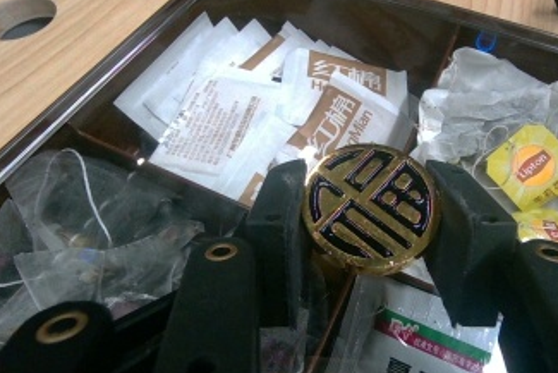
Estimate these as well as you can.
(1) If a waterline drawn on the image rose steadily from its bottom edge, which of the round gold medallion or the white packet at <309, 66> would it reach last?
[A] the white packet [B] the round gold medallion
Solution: A
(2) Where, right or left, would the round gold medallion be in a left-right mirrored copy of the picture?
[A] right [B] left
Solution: B
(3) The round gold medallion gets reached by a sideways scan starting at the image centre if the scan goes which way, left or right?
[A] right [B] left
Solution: A
